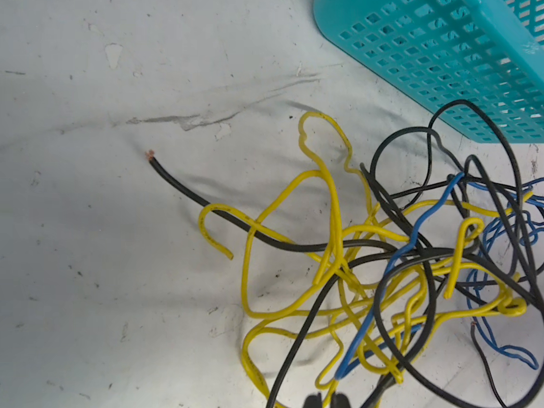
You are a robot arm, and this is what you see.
Measured from the camera, the spot at 16,158 is 0.148 m away.
Looking at the spot at 333,150 and the spot at 109,183, the one further back is the spot at 333,150.
The spot at 141,62 is at a depth of 0.172 m.
Measured from the camera, the spot at 146,32 is 0.175 m away.
Measured point to point, the spot at 333,150 and the spot at 109,183 are 0.126 m apart.
The spot at 477,61 lies at roughly 0.169 m from the camera.
